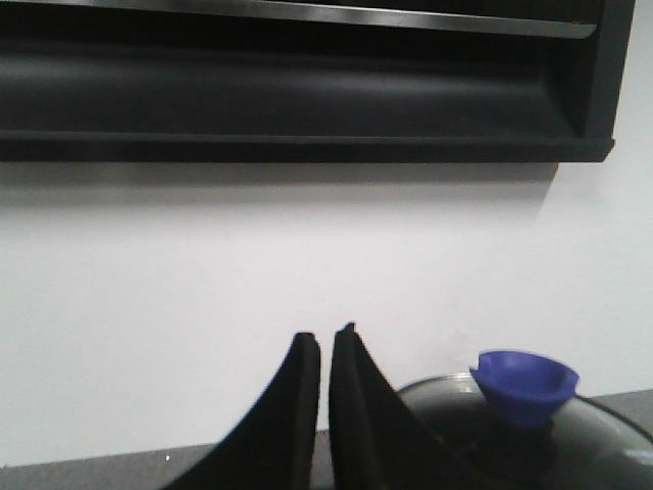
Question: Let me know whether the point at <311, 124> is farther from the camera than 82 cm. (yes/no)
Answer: no

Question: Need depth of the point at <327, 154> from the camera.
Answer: 43.8 cm

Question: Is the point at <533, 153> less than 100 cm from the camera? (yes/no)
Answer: yes

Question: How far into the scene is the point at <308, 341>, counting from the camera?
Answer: 10.3 cm

